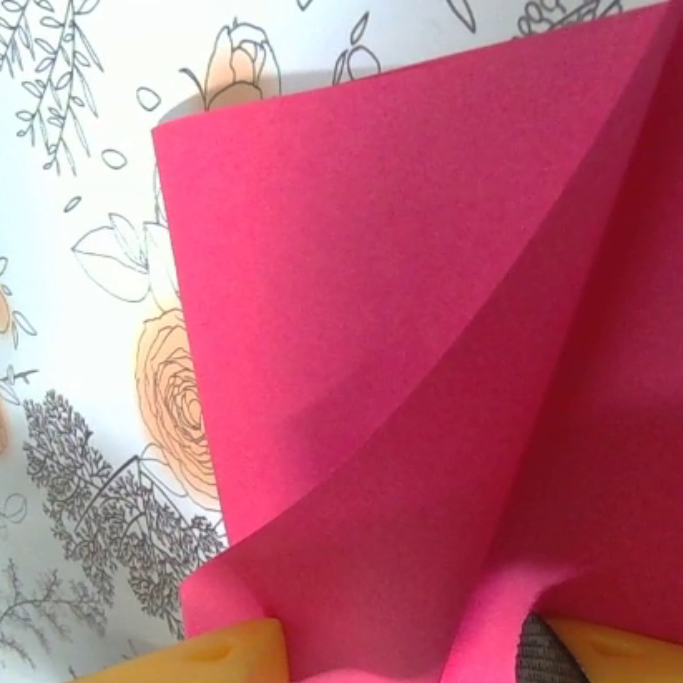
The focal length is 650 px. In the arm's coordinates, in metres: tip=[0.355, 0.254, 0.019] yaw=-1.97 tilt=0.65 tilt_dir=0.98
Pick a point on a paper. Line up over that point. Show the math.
Paper: at (426, 469)
Where the gripper would land: (429, 632)
Error right in the image ≈ -0.001 m
Error up in the image ≈ 0.027 m
Image right, in the arm's axes = (cos(yaw), sin(yaw)) = (cos(-1.97), sin(-1.97)) = (-0.389, -0.921)
Image up, in the arm's axes = (-sin(yaw), cos(yaw)) = (0.921, -0.389)
Move = error right × image right + error up × image up = -0.001 × (-0.389, -0.921) + 0.027 × (0.921, -0.389) = (0.025, -0.010) m
Goal = tip + move = (0.355, 0.254) + (0.025, -0.010) = (0.380, 0.244) m
Length of the move = √(0.025² + (-0.010)²) = 0.027 m
Lined up to begin with (within 0.02 m)? 0.027 ≥ 0.02, so no
